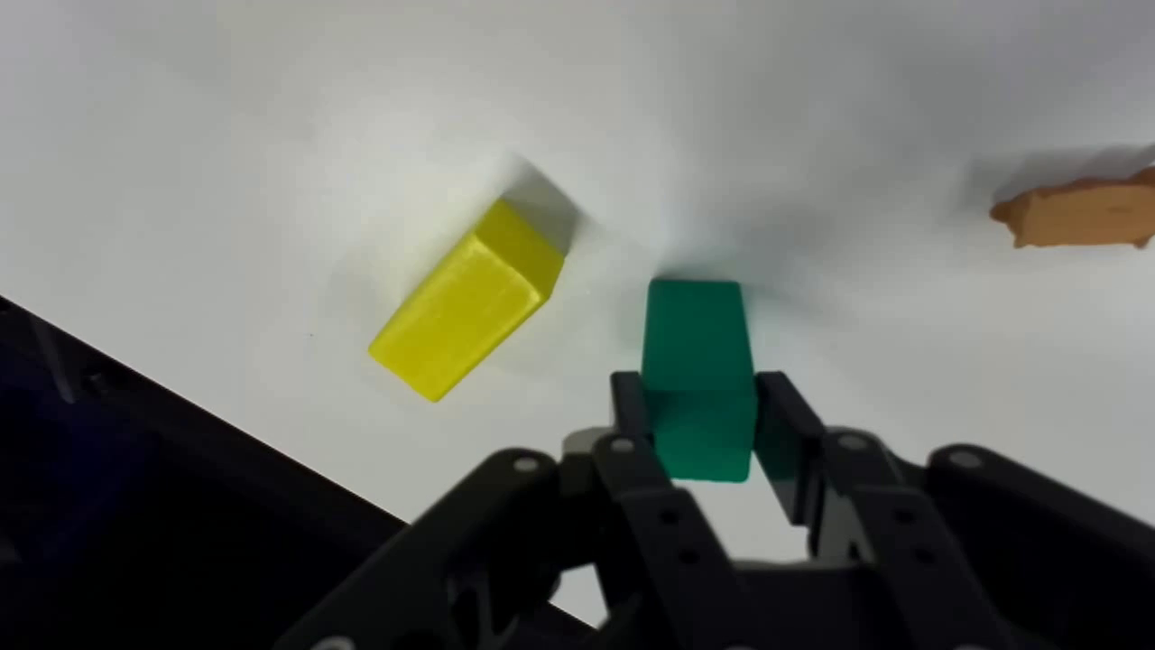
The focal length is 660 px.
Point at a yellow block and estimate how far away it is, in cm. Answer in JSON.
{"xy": [462, 308], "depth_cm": 19.7}
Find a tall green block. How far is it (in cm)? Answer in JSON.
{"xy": [695, 333], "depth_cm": 18.5}
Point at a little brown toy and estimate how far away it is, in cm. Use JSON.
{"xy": [1082, 215], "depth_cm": 17.3}
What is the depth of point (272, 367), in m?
0.261
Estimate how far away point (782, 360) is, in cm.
22.7
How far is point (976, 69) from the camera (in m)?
0.170
